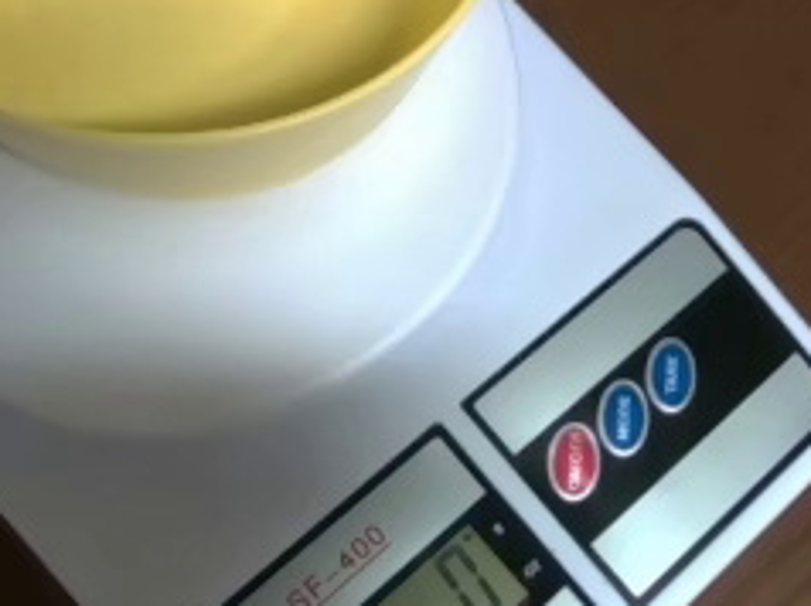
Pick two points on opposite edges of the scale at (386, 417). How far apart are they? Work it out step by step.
Actual size ≈ 14.9 cm
Edges: (7, 515), (548, 42)
Size in the image = √((548 − 7)² + (515 − 42)²) = 719 px
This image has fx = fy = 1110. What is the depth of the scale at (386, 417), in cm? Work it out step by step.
Depth = focal length × actual size / size in the image = 1110 × 14.9 / 719 = 23.0 cm
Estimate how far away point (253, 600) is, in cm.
20.6
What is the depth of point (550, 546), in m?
0.221
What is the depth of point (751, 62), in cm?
28.1
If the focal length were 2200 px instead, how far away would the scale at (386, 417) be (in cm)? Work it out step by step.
Depth = focal length × actual size / size in the image = 2200 × 14.9 / 719 = 45.6 cm
